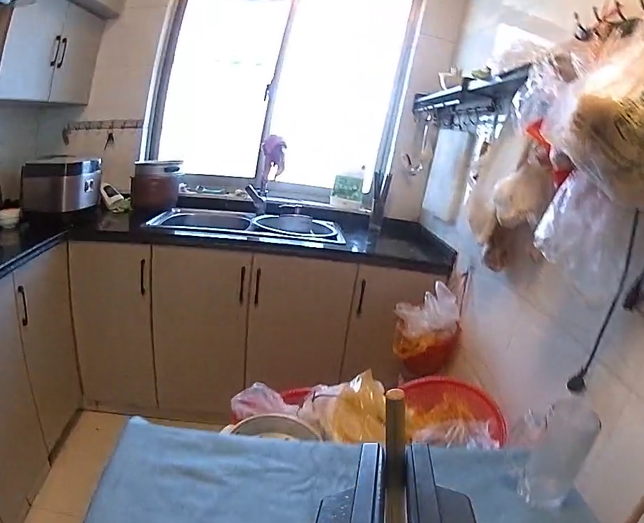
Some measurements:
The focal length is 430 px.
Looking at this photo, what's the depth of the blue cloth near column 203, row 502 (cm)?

45.6 cm

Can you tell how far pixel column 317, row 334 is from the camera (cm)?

155.5 cm

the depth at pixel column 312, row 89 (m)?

1.935 m

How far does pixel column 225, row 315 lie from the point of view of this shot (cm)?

151.7 cm

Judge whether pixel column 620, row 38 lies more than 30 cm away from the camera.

yep

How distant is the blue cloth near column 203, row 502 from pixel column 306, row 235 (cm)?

120.3 cm

